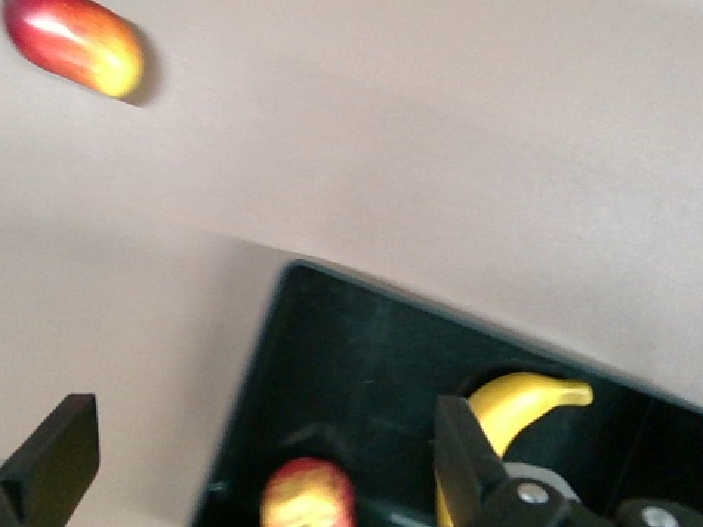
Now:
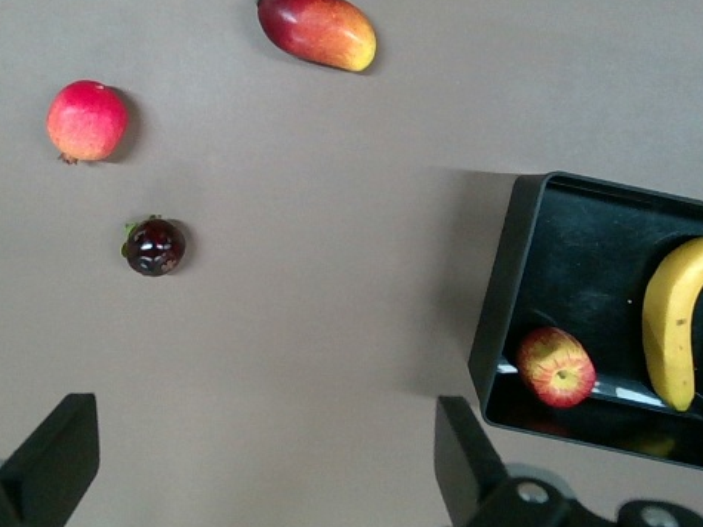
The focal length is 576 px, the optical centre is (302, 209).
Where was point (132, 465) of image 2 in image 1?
out of view
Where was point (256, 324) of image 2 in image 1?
out of view
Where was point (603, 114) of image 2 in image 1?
[419, 195]
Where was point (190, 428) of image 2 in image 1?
out of view
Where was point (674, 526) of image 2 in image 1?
on the gripper
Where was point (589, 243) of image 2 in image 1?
[386, 356]
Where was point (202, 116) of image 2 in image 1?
out of view
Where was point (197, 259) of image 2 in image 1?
out of view
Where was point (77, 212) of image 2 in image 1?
out of view
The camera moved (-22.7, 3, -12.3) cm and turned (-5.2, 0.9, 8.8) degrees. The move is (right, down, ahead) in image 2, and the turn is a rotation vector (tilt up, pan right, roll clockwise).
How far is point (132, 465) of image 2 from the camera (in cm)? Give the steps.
In image 1: out of view, so can't triangulate
Depth ≈ 66.5 cm
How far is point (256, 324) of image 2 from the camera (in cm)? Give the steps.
In image 1: out of view, so can't triangulate
Depth ≈ 63.4 cm
